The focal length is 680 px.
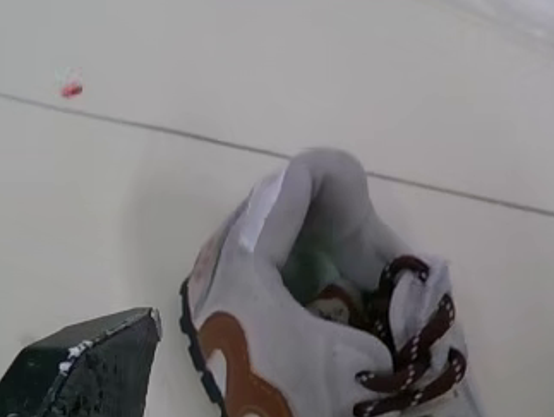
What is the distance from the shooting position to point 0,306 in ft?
0.712

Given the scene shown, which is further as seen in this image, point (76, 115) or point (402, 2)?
point (402, 2)

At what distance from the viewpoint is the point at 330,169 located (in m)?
0.199

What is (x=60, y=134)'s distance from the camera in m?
0.262

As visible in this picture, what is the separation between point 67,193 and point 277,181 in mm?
89

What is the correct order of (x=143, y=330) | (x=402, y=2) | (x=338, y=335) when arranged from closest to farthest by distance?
1. (x=143, y=330)
2. (x=338, y=335)
3. (x=402, y=2)

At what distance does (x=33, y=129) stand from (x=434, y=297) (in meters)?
0.163

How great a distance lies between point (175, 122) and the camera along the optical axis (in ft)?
0.921

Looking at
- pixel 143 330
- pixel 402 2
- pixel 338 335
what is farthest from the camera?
pixel 402 2

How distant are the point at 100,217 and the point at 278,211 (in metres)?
0.080

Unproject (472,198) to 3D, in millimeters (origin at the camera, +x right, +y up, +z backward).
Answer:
(89, 5, -303)

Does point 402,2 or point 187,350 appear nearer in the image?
point 187,350

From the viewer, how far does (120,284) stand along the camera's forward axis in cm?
23.2

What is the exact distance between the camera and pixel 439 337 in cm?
17.7

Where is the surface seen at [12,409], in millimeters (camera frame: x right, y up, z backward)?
(-26, -20, -67)

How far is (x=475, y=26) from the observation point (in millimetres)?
380

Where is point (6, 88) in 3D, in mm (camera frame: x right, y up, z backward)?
(-101, 44, -269)

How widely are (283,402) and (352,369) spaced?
21mm

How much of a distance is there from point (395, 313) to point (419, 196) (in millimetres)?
124

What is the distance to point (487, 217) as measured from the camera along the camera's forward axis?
29.8 cm

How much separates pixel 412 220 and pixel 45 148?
14.6cm

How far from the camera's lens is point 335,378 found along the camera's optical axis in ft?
0.568
